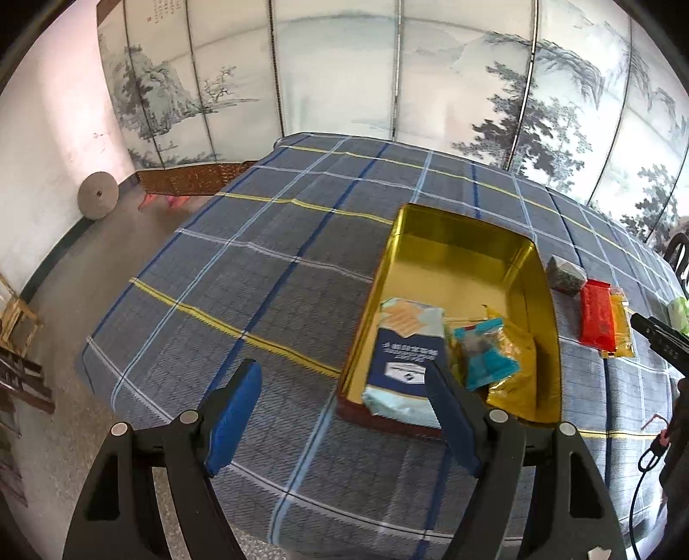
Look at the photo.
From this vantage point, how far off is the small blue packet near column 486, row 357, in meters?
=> 0.172 m
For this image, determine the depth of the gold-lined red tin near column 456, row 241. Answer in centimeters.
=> 30.6 cm
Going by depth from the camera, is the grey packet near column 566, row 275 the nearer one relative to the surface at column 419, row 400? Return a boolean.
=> false
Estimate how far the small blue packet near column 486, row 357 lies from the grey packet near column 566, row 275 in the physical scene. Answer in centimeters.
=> 20.8 cm
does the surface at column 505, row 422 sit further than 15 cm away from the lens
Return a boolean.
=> false
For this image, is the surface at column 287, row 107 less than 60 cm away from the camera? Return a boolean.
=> false
